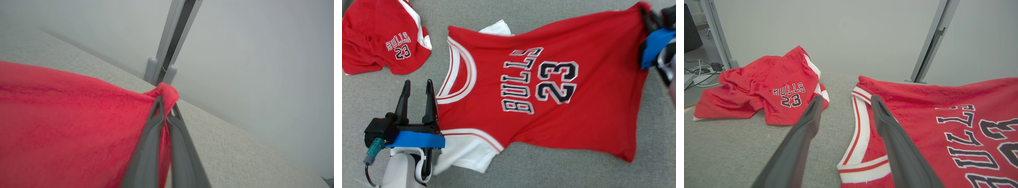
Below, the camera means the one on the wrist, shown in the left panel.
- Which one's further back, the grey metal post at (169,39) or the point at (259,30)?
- the grey metal post at (169,39)
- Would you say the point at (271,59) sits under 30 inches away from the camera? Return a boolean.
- true
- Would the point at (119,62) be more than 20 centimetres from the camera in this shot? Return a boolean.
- true
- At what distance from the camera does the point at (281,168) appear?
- 17 centimetres
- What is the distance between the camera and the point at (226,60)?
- 40 centimetres
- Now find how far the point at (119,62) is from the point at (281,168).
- 53 centimetres
